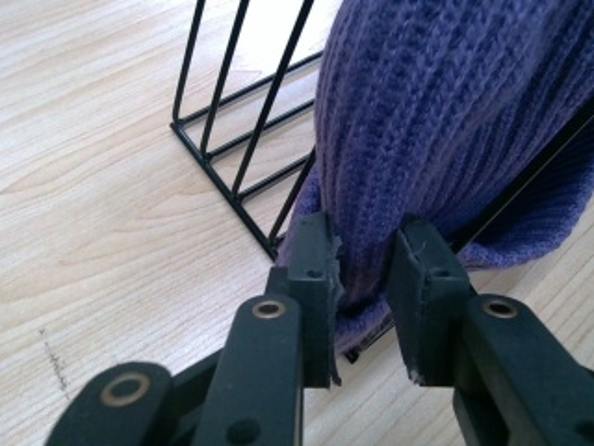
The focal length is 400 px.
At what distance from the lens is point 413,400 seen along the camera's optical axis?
0.16 metres

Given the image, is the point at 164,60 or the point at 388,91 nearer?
the point at 388,91

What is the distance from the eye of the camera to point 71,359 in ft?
0.57

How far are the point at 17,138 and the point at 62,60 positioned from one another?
2.49 inches

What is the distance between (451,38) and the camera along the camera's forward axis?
2.66 inches

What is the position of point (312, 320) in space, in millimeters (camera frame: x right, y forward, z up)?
(3, 74, -18)

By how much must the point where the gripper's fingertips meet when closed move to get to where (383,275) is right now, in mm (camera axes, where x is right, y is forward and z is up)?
(5, -15, -5)

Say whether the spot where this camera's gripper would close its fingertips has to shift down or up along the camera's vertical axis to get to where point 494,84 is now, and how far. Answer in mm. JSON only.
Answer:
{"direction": "up", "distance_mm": 33}

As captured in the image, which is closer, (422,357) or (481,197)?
(422,357)

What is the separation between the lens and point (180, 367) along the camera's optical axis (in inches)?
6.75

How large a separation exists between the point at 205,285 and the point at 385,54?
14.3 cm

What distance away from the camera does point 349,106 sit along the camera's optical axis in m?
0.08

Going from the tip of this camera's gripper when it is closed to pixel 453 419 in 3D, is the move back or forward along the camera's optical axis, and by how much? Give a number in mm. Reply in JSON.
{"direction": "forward", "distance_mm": 48}

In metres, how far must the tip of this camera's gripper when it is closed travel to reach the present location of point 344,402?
0.08

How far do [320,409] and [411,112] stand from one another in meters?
0.13

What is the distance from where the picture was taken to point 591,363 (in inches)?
6.63

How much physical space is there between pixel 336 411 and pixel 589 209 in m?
0.17

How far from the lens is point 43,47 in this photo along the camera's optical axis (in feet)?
0.87

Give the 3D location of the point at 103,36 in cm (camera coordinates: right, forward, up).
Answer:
(-12.7, 27.1, 12.3)

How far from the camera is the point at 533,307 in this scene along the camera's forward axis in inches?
7.11

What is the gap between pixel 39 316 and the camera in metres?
0.18

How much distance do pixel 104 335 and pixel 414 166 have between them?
0.16 m

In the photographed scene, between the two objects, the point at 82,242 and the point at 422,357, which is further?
the point at 82,242

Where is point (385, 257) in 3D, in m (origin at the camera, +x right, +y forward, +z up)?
(0.021, 0.094, -0.008)

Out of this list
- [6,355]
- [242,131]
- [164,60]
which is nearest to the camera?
[6,355]

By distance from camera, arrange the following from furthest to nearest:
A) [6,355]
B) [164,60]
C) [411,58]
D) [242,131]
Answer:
[164,60] > [242,131] > [6,355] > [411,58]

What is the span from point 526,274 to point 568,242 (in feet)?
0.11
